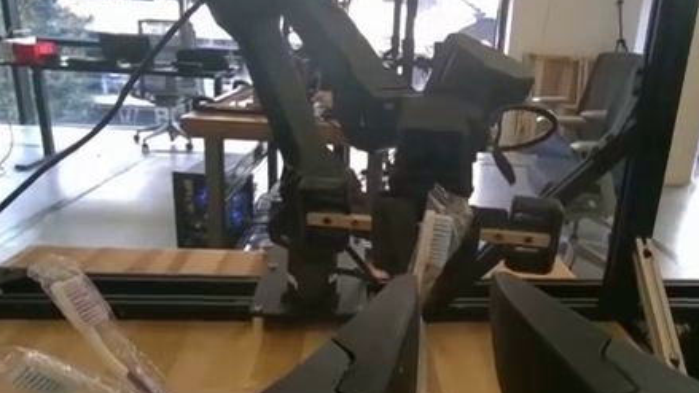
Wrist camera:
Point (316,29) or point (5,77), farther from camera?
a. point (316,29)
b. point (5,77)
b
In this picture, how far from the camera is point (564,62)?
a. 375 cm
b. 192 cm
a
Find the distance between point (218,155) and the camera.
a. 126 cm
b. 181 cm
b
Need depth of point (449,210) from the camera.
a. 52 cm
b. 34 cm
b
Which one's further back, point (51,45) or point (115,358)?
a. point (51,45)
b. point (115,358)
a
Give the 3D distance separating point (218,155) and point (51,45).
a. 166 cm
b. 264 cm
b
